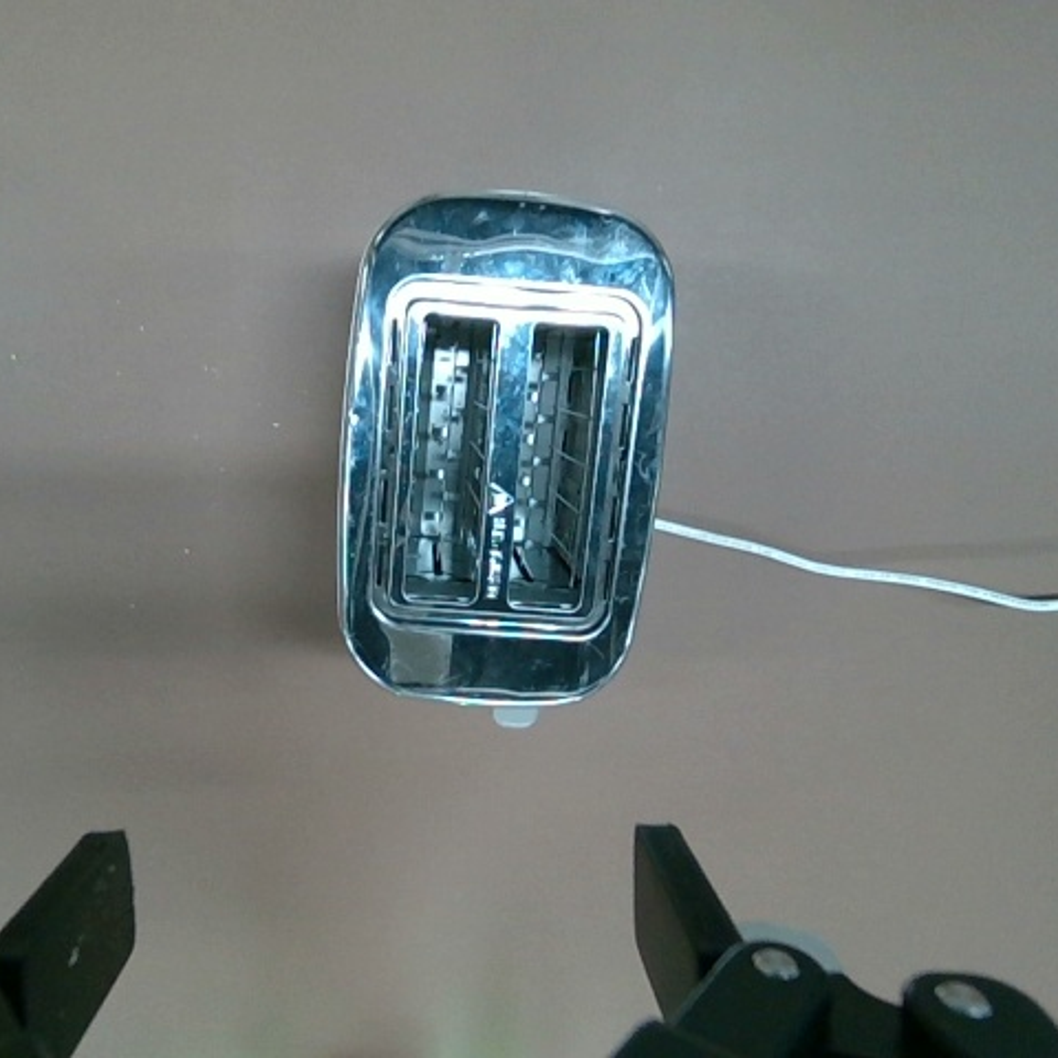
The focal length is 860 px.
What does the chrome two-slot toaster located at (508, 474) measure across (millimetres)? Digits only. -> 155
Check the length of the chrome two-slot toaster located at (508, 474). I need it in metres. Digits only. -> 0.247
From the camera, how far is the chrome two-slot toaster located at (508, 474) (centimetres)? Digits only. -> 41.6
